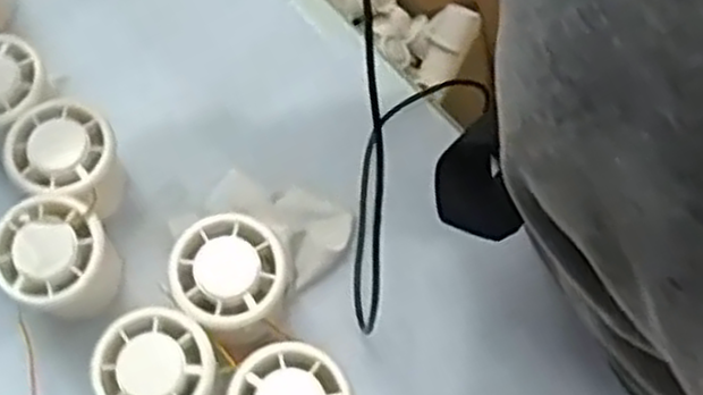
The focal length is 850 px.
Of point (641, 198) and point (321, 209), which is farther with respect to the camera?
point (321, 209)

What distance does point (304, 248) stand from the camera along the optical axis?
46.8 cm

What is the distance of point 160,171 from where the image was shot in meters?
0.489

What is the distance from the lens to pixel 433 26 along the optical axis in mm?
1284

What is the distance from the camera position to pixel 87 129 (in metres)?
0.435

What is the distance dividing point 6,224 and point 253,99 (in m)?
0.173

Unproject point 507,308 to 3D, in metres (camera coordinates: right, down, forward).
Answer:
(0.082, 0.058, 0.461)

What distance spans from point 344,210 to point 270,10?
15.2 cm

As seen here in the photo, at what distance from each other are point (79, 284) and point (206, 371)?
7.6 centimetres

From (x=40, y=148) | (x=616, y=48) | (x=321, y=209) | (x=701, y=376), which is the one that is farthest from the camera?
(x=321, y=209)

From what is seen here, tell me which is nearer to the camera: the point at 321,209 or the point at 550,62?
the point at 550,62

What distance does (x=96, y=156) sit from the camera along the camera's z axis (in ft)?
1.408

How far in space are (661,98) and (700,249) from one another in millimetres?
37

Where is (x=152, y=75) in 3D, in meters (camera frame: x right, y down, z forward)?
(-0.123, -0.075, 0.517)

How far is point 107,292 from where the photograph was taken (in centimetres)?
45.5

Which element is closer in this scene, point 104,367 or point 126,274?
point 104,367

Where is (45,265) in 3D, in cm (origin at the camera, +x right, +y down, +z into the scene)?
(-14.6, 3.2, 39.8)

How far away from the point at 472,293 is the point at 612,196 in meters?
0.253

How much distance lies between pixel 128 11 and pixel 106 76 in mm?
54

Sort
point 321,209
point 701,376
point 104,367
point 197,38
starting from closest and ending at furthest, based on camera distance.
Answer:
1. point 701,376
2. point 104,367
3. point 321,209
4. point 197,38

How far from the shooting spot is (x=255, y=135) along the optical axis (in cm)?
50.2

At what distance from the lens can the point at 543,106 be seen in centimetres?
21.6

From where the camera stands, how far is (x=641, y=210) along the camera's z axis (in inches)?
8.33
